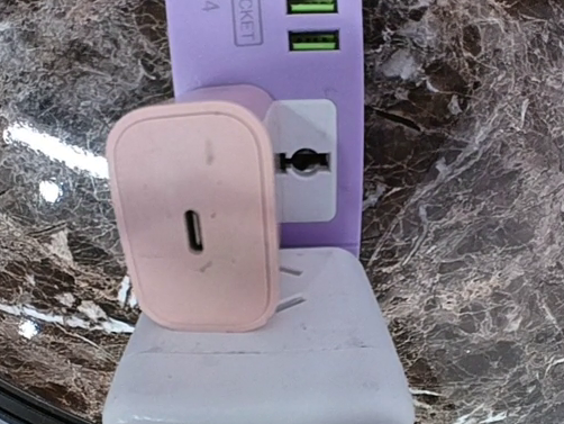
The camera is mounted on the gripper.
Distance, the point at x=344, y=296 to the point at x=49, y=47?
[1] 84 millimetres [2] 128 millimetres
[2] 128 millimetres
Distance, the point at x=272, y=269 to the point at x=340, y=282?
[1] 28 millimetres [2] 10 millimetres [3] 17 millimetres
[1] 28 millimetres
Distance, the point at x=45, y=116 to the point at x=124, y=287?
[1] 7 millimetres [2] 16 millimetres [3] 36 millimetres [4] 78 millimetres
[4] 78 millimetres
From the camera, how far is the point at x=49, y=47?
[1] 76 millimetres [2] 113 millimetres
[2] 113 millimetres
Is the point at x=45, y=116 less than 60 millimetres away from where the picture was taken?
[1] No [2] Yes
[1] No
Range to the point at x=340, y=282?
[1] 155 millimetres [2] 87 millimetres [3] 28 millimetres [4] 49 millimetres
[2] 87 millimetres
